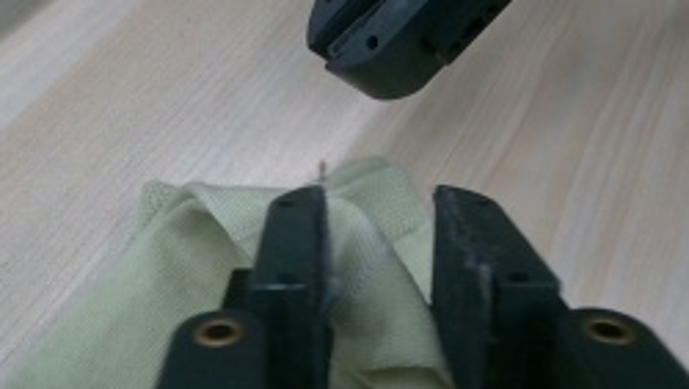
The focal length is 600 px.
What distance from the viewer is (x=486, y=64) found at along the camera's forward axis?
7.56 inches

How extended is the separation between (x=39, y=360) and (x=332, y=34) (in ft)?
0.315

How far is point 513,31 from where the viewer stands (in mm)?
201

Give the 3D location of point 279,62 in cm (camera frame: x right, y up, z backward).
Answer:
(-2.0, 4.0, -18.1)

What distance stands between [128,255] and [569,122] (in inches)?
5.27

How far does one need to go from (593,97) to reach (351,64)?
10.3 centimetres

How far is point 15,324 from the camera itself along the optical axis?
135 millimetres

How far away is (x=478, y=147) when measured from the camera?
17.7 centimetres

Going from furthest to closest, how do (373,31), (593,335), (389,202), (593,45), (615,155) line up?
(593,45)
(615,155)
(389,202)
(373,31)
(593,335)

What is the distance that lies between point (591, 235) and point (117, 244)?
127mm

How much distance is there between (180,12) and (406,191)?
0.295 feet

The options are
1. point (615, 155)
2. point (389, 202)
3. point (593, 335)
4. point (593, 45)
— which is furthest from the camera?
point (593, 45)

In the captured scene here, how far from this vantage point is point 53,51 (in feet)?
0.560

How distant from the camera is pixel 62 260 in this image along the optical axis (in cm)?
14.3

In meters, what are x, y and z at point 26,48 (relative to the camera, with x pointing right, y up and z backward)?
(-0.092, 0.042, -0.170)

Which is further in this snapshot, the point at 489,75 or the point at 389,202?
the point at 489,75

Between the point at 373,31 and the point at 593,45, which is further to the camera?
the point at 593,45

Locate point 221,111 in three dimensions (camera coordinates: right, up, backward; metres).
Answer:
(-0.035, 0.024, -0.170)

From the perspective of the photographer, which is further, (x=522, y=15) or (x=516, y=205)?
(x=522, y=15)

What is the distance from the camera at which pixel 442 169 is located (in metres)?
0.172

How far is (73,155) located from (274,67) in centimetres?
6.2

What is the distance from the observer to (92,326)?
0.126 meters

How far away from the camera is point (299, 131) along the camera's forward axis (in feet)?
0.559
